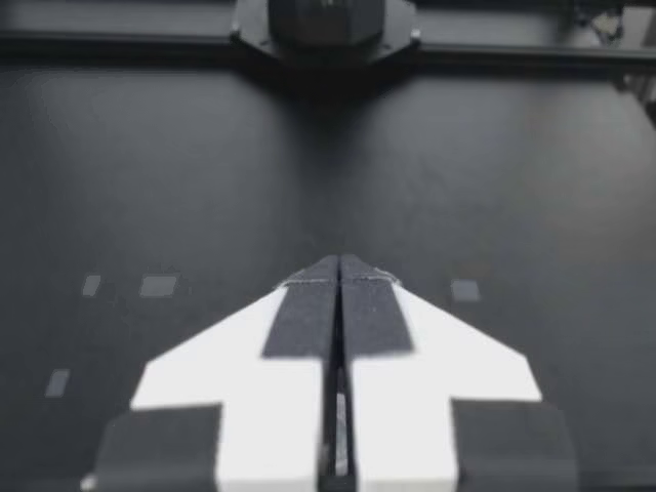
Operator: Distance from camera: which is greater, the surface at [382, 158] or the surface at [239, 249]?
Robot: The surface at [382, 158]
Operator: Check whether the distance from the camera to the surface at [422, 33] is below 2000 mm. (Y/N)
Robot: Y
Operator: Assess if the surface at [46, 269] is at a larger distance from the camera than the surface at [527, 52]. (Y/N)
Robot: N
